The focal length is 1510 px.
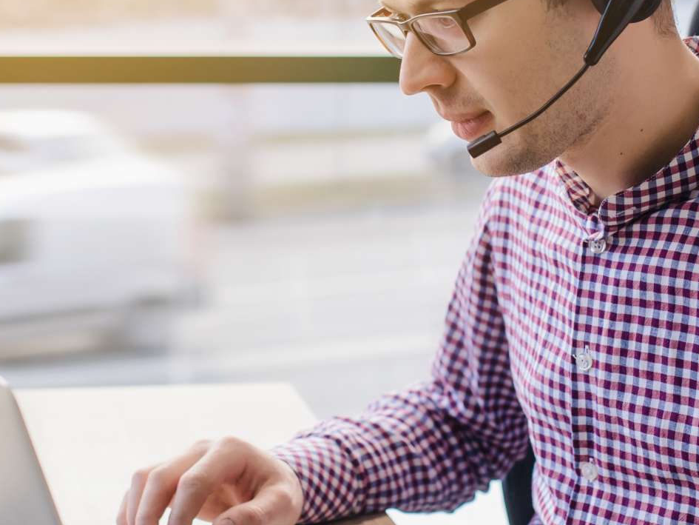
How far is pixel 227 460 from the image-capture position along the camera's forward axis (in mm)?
1158

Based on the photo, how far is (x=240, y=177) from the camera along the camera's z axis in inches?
106

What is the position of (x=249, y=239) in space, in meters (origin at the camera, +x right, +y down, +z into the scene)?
(-0.18, -0.04, 2.75)

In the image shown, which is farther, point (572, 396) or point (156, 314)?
point (156, 314)

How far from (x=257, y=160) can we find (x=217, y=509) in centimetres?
155

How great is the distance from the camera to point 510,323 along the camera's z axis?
135 cm

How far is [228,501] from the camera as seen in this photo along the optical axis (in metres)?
1.17

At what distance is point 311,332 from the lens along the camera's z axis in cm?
276

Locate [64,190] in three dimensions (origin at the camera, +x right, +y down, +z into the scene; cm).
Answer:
(-50, -13, 267)

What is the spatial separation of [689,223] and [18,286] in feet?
5.76

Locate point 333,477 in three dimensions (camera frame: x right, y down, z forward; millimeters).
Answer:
(-13, 173, 1220)

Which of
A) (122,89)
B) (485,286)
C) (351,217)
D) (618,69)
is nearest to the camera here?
(618,69)

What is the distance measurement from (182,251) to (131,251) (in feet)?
0.30

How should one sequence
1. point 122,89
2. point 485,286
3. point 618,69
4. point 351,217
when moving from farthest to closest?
point 351,217, point 122,89, point 485,286, point 618,69

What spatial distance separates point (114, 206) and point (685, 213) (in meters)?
1.70

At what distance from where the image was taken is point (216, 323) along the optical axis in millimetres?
2754

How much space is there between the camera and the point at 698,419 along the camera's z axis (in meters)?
1.11

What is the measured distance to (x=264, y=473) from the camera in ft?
3.88

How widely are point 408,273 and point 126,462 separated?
1.37 meters

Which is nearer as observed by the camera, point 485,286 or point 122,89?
point 485,286

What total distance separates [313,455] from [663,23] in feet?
1.46

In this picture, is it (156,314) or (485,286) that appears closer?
(485,286)

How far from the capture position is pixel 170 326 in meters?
2.74
